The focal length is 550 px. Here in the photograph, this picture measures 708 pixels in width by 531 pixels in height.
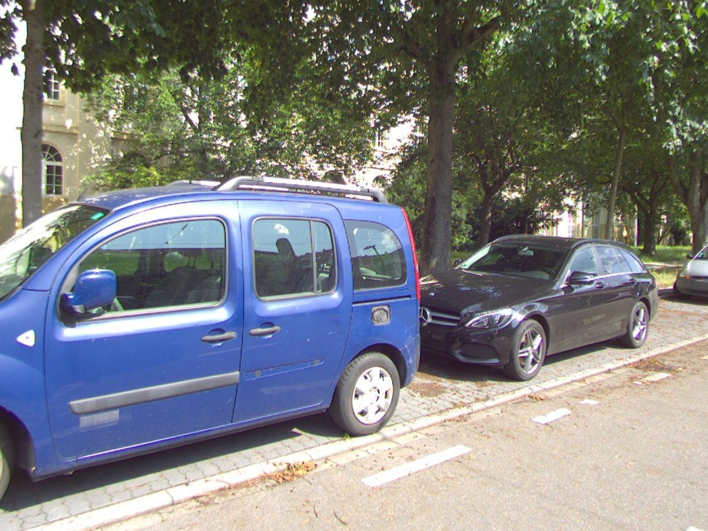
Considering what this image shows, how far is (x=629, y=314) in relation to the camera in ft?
24.6

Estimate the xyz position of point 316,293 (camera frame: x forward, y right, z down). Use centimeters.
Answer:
(378, -26, 18)

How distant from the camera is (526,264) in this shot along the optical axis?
8.14 metres

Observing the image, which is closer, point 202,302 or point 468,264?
point 202,302

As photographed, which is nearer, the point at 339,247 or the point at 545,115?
the point at 339,247

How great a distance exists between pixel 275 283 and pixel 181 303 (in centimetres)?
89

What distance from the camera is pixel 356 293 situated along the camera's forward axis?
4045mm

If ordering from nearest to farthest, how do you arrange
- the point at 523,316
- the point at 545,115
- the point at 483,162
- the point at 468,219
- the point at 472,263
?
the point at 523,316 → the point at 472,263 → the point at 545,115 → the point at 483,162 → the point at 468,219

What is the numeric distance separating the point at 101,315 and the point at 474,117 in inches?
559

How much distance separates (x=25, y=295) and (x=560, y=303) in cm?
532

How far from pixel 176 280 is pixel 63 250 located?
62.8 inches

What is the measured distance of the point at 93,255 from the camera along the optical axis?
291 centimetres

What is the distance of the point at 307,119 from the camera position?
14.5 metres

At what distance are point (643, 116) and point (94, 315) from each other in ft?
53.6

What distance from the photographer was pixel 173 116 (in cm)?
2133

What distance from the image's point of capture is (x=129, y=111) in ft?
69.2

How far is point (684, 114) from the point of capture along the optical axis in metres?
13.9

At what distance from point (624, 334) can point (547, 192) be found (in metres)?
23.6

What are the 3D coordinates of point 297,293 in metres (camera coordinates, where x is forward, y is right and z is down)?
(3.71, -0.39, 0.18)

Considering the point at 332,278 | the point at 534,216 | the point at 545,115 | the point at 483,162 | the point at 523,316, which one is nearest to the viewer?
the point at 332,278

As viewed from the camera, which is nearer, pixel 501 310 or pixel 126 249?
pixel 126 249

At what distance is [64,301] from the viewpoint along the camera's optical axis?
9.10ft

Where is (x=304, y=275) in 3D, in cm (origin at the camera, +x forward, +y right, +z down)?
(445, -40, 8)
